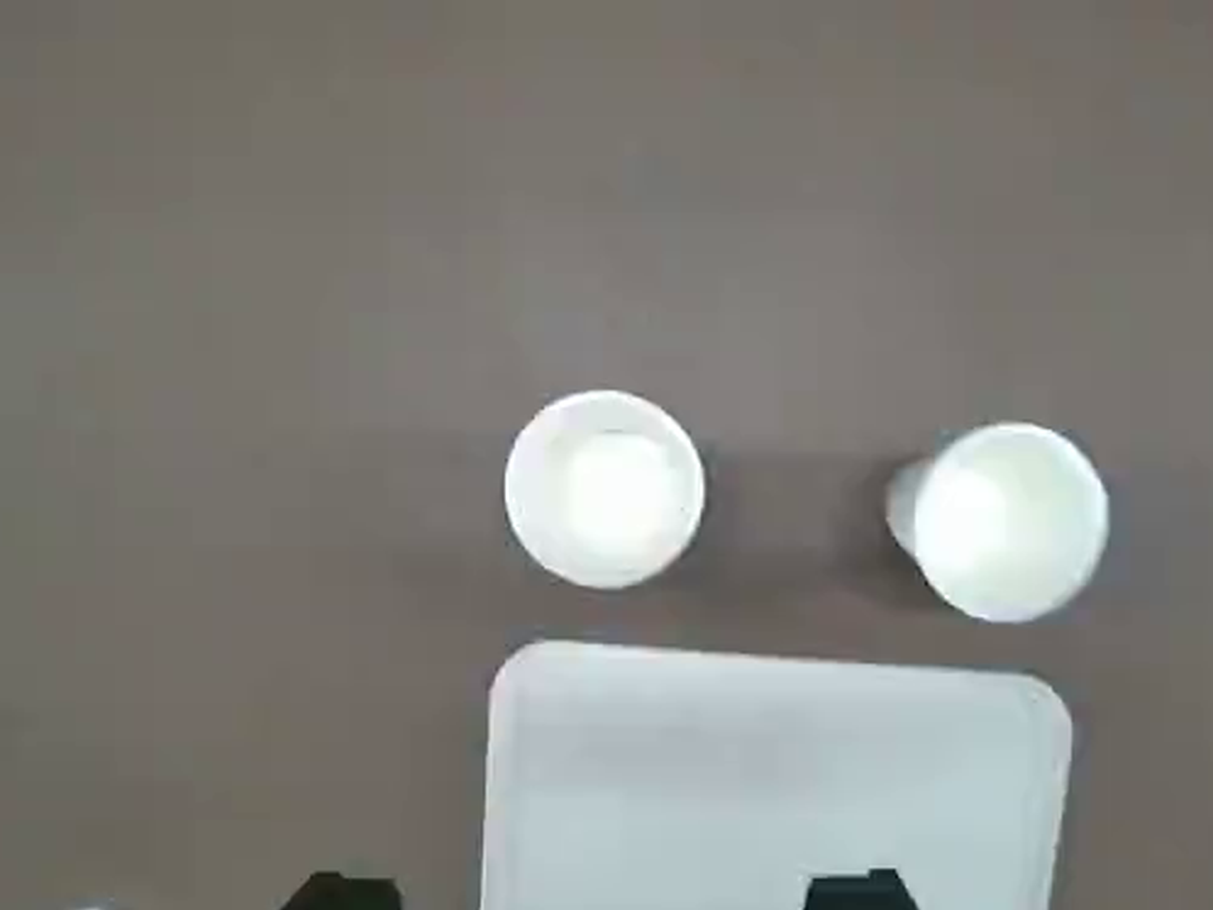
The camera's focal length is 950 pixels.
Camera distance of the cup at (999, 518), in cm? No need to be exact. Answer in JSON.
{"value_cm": 43}
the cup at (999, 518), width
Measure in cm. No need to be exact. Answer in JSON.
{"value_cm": 8}
